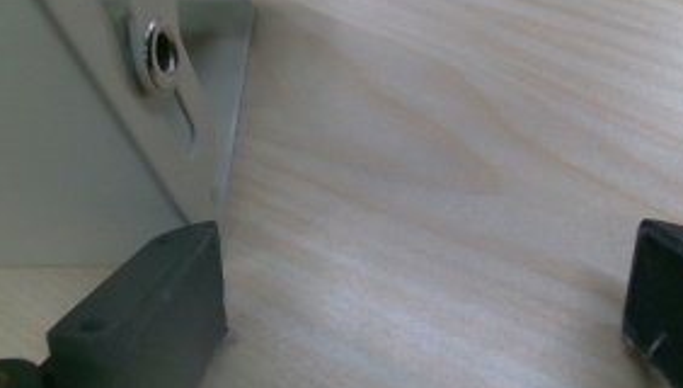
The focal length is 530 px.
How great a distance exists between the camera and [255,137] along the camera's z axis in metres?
0.13

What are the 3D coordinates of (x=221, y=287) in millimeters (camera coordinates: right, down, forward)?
(-19, 15, 86)

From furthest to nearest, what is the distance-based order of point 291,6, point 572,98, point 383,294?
point 291,6
point 572,98
point 383,294

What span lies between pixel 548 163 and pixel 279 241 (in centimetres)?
6.3

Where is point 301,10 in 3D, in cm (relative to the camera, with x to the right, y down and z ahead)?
(-1.1, -5.0, 14.9)

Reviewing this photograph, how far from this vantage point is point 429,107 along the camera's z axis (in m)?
0.13

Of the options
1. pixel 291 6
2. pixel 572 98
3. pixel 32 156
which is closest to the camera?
pixel 32 156

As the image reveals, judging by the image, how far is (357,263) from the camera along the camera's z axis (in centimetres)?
10.8

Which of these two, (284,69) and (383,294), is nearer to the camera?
(383,294)

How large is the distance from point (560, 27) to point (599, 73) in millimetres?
18

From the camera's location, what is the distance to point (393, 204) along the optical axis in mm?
115

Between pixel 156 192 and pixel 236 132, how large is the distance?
51mm

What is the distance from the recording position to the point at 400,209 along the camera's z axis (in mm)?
114

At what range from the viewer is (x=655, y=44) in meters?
0.14

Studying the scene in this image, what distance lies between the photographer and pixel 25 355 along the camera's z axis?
3.99 inches

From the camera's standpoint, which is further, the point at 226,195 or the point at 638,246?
the point at 226,195

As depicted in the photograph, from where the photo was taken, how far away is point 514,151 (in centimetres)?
12.0

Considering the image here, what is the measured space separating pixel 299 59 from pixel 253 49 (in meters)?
0.01

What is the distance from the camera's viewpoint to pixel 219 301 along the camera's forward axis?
8.6cm

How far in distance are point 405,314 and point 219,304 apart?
0.04 meters

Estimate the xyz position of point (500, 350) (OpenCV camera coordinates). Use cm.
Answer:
(3.0, 3.0, 9.7)

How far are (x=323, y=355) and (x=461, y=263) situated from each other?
3.3cm
